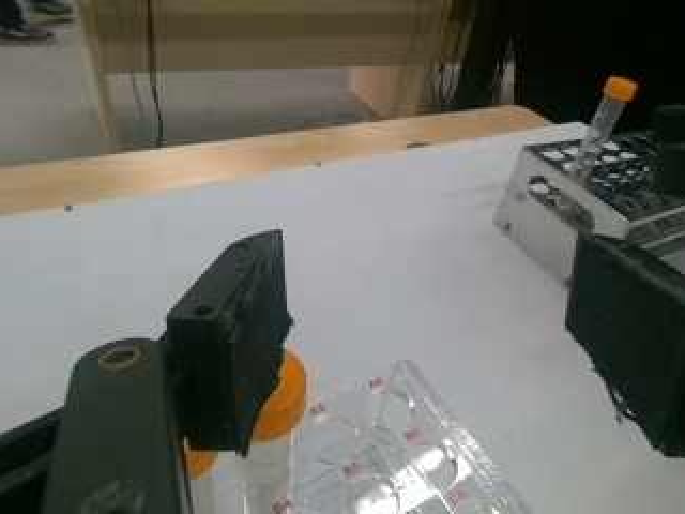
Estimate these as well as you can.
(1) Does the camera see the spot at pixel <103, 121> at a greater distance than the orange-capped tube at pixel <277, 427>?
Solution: Yep
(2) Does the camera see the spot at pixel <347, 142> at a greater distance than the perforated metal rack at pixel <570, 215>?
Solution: Yep
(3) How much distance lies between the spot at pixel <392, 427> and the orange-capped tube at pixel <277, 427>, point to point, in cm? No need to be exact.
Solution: 6 cm
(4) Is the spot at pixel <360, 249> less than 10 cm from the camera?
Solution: Nope
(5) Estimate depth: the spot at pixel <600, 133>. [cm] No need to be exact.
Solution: 34 cm
